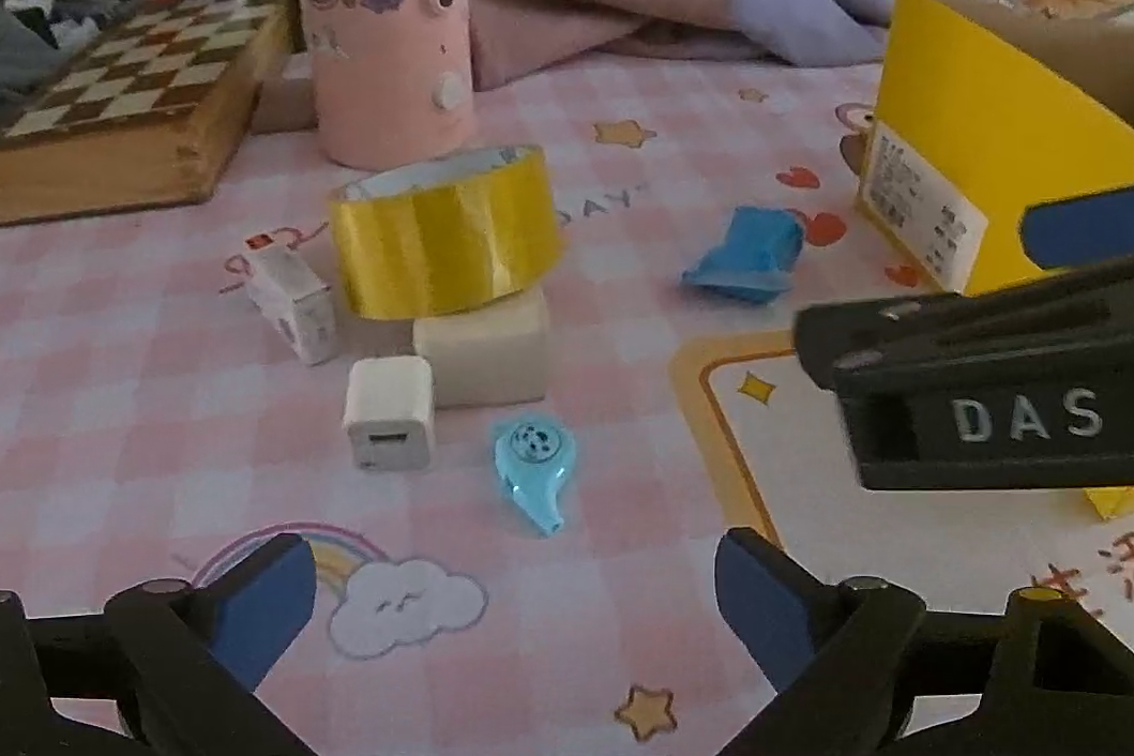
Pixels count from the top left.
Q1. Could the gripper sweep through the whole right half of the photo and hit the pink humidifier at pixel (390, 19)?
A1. No.

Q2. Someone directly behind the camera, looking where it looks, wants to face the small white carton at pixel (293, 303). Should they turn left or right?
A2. Left.

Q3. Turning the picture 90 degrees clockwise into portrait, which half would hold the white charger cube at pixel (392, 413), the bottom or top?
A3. Top.

